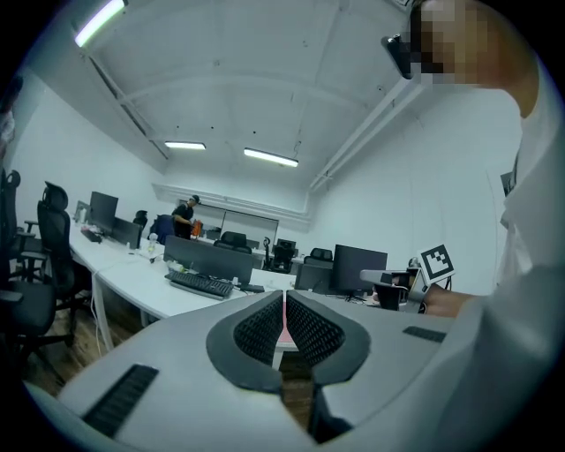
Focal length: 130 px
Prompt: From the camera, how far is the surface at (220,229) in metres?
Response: 4.07 meters

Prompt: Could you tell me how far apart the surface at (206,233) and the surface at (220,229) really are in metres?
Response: 0.46 meters

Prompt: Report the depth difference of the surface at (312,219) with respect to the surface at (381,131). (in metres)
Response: 2.59 meters

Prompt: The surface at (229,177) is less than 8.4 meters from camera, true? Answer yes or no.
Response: yes

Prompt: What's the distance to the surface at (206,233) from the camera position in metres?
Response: 3.78 meters

